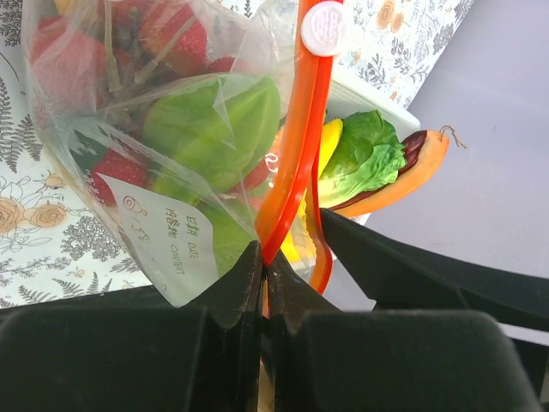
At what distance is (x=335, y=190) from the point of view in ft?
1.573

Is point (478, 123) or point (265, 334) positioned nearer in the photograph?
point (265, 334)

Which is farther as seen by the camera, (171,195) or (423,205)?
(423,205)

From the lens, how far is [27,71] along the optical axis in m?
0.244

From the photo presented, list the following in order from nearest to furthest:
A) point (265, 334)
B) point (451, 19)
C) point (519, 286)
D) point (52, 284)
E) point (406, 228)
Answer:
1. point (265, 334)
2. point (519, 286)
3. point (52, 284)
4. point (451, 19)
5. point (406, 228)

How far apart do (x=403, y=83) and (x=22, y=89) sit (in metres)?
0.590

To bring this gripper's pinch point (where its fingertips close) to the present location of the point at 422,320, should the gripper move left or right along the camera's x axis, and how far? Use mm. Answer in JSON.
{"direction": "right", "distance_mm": 17}

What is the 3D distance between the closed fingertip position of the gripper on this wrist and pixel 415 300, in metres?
0.082

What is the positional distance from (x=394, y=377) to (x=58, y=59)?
268 millimetres

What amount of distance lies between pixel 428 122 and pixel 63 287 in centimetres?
71.2

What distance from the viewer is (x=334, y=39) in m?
0.101

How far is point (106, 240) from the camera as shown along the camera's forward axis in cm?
37.8

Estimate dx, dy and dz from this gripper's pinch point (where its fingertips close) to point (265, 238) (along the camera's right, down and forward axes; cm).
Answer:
(0.0, -0.7, -2.1)

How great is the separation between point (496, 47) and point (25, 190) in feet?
2.593

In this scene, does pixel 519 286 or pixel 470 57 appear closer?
pixel 519 286

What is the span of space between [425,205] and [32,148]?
682mm

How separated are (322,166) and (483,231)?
1.330ft

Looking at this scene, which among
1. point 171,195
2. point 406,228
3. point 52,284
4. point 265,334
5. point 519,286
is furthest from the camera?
point 406,228

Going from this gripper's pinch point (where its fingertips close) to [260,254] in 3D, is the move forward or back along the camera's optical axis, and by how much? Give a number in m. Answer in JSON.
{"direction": "back", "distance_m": 0.024}

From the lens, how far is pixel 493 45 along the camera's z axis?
25.09 inches

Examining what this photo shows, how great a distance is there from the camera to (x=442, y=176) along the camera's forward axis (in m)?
0.687

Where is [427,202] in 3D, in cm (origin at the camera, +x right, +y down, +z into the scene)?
(33.5, -1.3, 70.3)

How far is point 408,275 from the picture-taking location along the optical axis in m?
0.159

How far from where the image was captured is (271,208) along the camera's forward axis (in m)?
0.128

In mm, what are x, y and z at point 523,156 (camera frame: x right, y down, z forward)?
(466, -95, 605)

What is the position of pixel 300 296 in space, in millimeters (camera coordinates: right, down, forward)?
(8, 22, 87)

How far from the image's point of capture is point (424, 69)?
64.1cm
